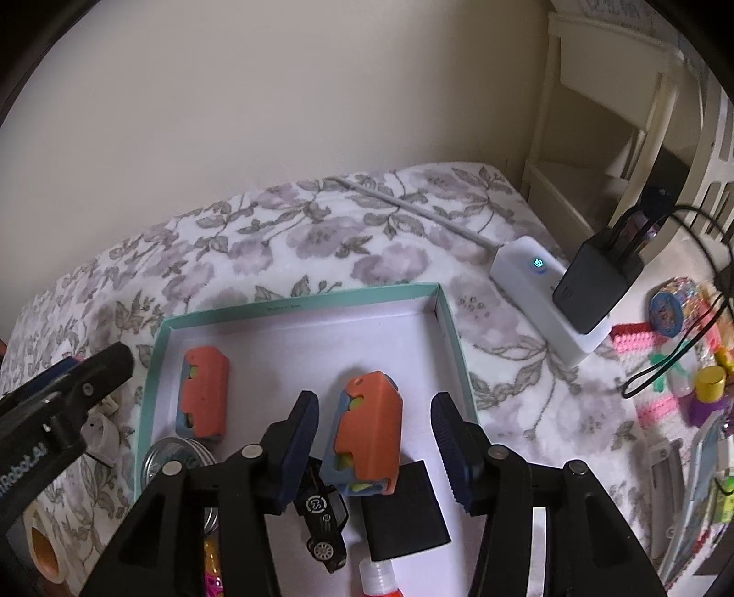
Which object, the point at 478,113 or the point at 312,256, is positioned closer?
the point at 312,256

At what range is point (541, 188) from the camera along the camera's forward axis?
0.342 m

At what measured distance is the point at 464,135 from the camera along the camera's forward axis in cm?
33.2

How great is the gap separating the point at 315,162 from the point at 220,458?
364mm

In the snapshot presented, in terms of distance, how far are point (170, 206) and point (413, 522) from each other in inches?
19.02

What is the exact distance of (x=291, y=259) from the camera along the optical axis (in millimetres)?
259

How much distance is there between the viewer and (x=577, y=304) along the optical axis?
16.0 centimetres

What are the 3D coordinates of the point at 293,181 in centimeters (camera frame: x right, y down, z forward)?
(-11.1, -20.1, 35.0)

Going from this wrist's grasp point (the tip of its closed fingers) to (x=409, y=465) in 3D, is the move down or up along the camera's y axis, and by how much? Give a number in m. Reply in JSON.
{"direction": "down", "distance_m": 0.038}

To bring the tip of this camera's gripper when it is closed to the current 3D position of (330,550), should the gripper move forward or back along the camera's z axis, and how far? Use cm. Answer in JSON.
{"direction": "back", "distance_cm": 2.3}

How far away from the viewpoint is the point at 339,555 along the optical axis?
0.352 feet

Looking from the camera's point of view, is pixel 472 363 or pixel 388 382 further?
pixel 472 363

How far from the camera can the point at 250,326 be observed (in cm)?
21.2

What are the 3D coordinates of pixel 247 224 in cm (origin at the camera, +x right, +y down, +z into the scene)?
(-14.8, -11.7, 29.7)

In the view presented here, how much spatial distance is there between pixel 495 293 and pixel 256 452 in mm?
218

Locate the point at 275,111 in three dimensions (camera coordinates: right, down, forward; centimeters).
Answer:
(-12.5, -27.3, 27.1)

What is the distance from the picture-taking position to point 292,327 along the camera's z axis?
0.215 m

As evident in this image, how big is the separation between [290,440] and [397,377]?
11.9cm

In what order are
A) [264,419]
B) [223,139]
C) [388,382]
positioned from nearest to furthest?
1. [388,382]
2. [264,419]
3. [223,139]

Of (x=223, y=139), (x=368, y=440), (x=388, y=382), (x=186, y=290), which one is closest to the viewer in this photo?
(x=368, y=440)

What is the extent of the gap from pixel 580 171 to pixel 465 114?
26.1 cm

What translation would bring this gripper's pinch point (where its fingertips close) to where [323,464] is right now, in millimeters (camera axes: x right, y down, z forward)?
(-26, 36, 3)

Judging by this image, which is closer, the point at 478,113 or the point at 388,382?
the point at 388,382

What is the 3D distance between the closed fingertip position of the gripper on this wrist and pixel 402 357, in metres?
0.073

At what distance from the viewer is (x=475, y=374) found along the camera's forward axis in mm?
190

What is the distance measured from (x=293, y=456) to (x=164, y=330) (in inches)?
7.67

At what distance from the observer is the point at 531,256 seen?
8.22 inches
